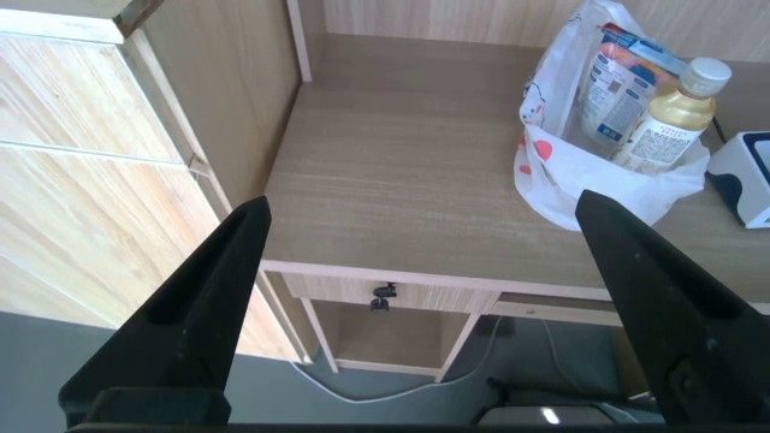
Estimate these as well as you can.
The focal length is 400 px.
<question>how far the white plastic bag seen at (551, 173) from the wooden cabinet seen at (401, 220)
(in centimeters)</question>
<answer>18.7 cm</answer>
